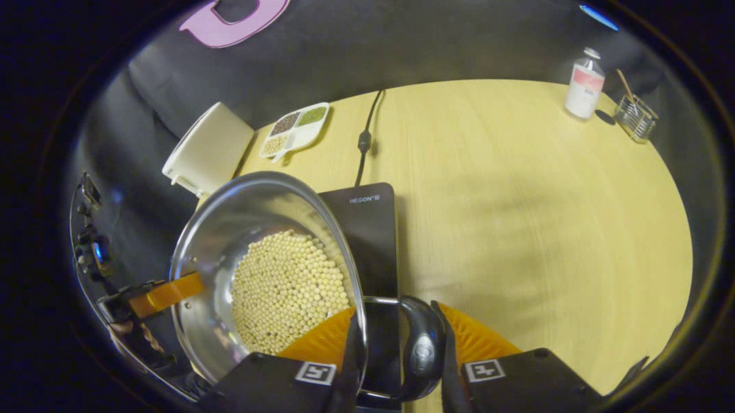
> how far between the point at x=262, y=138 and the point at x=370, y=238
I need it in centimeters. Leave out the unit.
44.0
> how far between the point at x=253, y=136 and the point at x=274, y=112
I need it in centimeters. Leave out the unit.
9.3
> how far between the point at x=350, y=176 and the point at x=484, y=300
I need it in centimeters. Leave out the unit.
25.8
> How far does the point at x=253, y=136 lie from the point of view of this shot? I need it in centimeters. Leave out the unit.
50.0
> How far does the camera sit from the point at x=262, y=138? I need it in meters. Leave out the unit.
0.473
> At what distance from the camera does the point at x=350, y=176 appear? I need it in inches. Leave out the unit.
12.7
